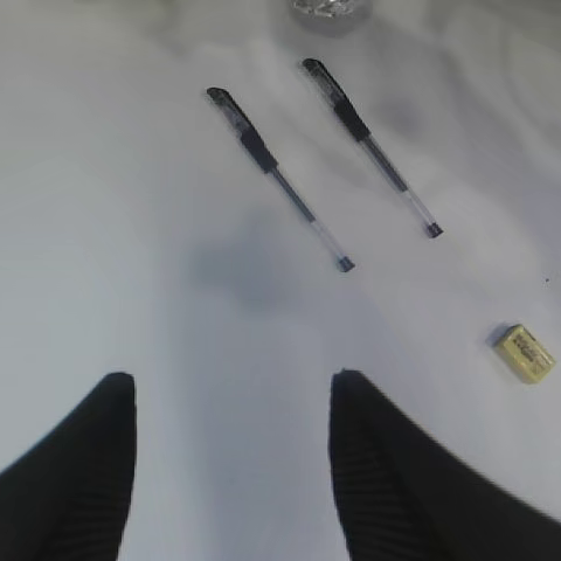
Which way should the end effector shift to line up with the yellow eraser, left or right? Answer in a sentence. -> The side of the gripper that the yellow eraser is on is the right.
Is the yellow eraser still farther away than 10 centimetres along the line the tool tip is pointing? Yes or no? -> Yes.
